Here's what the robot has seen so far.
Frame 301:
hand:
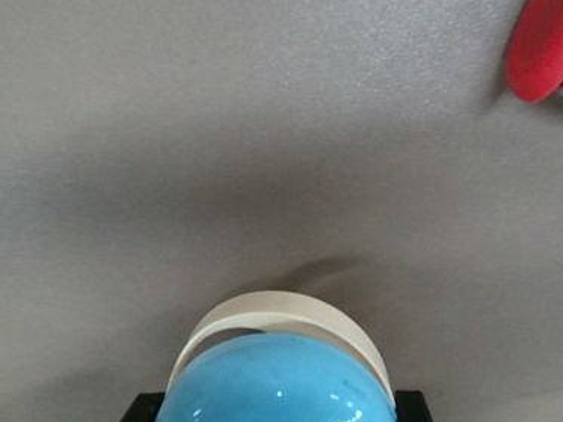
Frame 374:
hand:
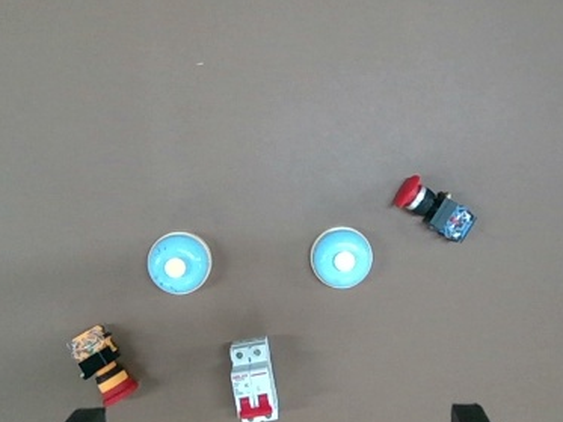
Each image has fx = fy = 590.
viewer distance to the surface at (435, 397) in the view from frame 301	17 cm
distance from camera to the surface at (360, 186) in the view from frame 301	16 cm
